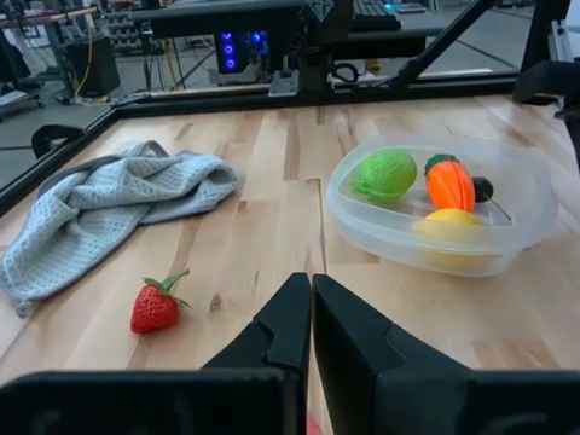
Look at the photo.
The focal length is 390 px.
Is point x=376, y=204 less than 80 centimetres out from the lens? Yes or no?
Yes.
Is point x=90, y=47 less than 700 centimetres out from the lens? Yes or no?
Yes.
Is point x=128, y=323 less than 10 centimetres out from the lens? Yes or no?
No.
